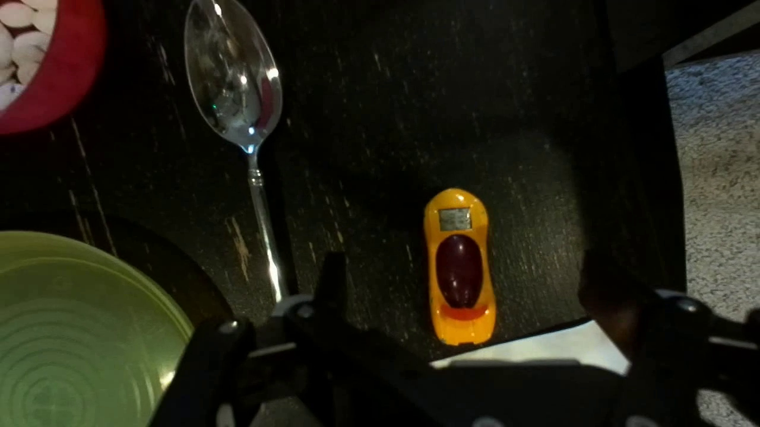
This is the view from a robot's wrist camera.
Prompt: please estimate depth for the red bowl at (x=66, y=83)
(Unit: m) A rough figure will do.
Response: 0.20

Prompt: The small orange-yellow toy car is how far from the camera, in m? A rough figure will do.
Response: 0.20

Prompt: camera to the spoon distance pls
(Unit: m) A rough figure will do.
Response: 0.20

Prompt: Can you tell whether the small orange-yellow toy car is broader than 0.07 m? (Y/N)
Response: N.

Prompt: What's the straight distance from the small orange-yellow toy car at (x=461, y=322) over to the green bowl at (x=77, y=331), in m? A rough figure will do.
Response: 0.20

